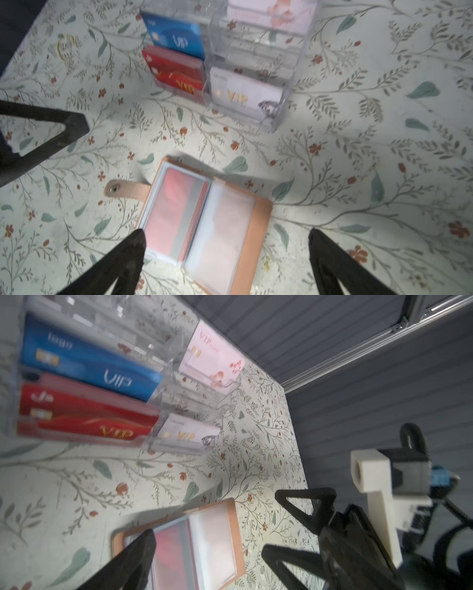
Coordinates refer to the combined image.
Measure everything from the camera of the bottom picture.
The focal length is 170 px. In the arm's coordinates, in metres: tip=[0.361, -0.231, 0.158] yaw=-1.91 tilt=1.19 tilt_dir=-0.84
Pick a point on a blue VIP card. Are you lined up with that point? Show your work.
Blue VIP card: at (89, 367)
Where the gripper would land if it went straight down: (130, 538)
Error right in the picture ≈ -0.087 m
Error up in the picture ≈ 0.119 m
Picture right, in the arm's axes = (cos(yaw), sin(yaw)) = (cos(-1.91), sin(-1.91)) = (-0.333, -0.943)
Picture up, in the arm's axes = (-sin(yaw), cos(yaw)) = (0.943, -0.333)
Move = error right * picture right + error up * picture up = -0.087 * (-0.333, -0.943) + 0.119 * (0.943, -0.333) = (0.141, 0.042) m
Goal = tip + move = (0.361, -0.231) + (0.141, 0.042) = (0.502, -0.189) m
Length of the move = sqrt(0.141^2 + 0.042^2) = 0.147 m
Lined up (within 0.02 m)? 0.147 >= 0.02, so no
